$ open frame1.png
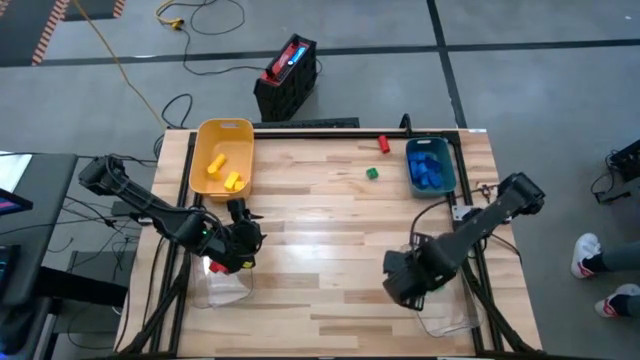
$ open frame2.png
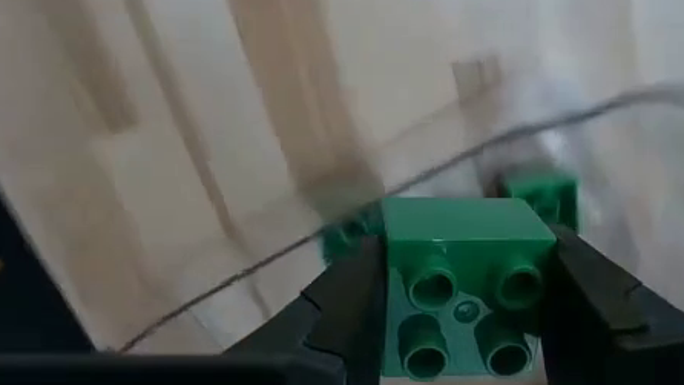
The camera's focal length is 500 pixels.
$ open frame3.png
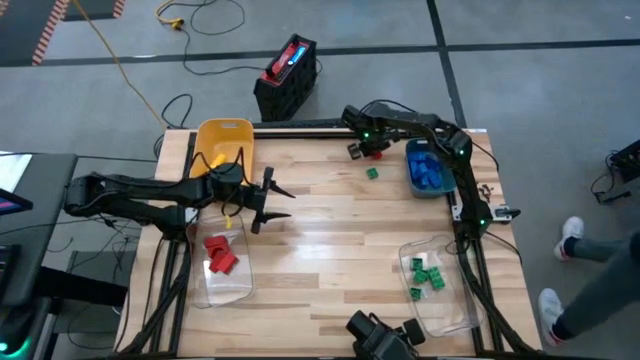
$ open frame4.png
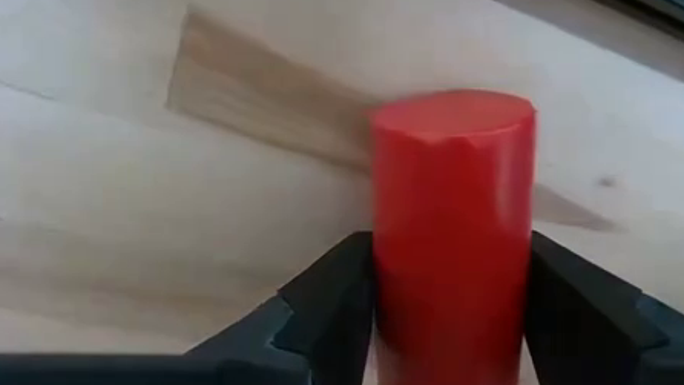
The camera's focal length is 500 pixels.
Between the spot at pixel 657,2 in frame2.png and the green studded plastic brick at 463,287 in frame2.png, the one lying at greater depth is the spot at pixel 657,2 in frame2.png.
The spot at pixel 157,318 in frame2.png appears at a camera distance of 296 mm.
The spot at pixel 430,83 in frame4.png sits 95 mm from the camera.
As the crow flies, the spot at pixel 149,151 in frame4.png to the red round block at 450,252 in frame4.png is 57 mm.
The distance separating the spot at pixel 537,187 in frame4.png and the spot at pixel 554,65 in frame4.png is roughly 26 mm.
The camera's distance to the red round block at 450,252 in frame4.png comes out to 81 mm.
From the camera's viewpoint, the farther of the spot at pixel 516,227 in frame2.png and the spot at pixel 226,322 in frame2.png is the spot at pixel 226,322 in frame2.png.
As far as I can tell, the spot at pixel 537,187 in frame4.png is 105 mm from the camera.
